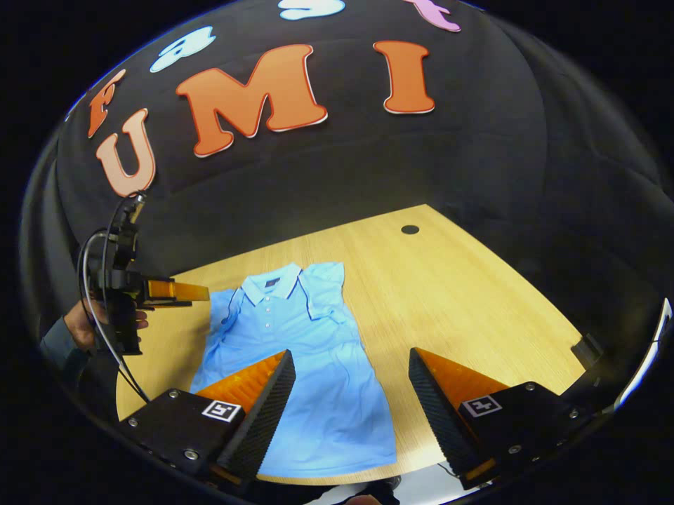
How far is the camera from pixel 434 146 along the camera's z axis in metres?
0.56

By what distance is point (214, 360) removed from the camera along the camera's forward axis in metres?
0.35

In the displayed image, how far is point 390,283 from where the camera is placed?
461 mm

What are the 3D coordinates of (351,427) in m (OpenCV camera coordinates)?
(0.017, 0.273, 0.219)

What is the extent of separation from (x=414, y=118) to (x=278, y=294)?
628mm

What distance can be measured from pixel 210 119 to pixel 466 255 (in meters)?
0.73

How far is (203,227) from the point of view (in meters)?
0.60

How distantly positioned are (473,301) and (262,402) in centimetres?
40.9

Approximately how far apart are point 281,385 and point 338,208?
0.61m

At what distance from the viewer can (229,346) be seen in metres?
0.38

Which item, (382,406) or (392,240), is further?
(392,240)

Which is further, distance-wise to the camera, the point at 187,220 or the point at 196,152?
the point at 187,220

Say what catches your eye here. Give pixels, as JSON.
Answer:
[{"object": "shirt", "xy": [299, 364]}]

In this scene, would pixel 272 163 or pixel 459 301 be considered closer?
pixel 459 301

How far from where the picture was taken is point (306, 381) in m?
0.30

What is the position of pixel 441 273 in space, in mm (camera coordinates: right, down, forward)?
(227, 52, 447)

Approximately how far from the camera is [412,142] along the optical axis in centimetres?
54.2

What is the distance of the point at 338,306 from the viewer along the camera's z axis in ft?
1.37
